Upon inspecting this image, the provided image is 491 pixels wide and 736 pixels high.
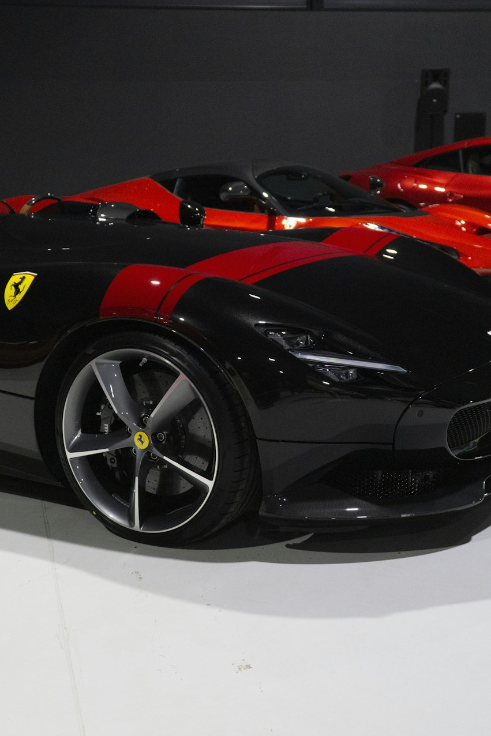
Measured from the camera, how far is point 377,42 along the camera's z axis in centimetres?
995

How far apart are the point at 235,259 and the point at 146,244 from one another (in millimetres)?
289

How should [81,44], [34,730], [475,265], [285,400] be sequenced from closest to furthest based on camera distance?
1. [34,730]
2. [285,400]
3. [475,265]
4. [81,44]

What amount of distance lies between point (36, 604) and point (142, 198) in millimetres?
3674

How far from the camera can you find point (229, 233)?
2635mm

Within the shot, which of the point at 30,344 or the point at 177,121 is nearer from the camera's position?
the point at 30,344

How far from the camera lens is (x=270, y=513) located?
1.93m

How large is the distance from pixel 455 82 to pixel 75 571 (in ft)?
31.2

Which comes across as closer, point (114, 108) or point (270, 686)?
point (270, 686)

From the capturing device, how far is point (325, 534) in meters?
2.16

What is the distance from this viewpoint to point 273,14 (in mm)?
9787

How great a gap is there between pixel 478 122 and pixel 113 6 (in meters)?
4.44

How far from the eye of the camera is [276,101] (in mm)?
10036

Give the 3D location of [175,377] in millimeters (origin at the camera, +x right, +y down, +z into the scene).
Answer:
(-174, 24, 2073)

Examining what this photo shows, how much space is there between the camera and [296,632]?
5.85ft

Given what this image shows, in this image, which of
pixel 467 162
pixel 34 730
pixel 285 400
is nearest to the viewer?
pixel 34 730

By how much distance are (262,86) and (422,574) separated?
8839 mm

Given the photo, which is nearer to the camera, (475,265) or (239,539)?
(239,539)

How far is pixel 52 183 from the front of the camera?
32.8 feet

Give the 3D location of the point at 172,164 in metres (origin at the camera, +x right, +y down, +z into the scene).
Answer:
(-0.88, -2.45, 10.16)

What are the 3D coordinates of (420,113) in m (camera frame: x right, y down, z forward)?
(2.09, -3.04, 10.12)

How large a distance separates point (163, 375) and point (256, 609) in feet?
2.02

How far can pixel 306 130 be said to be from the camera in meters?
10.2
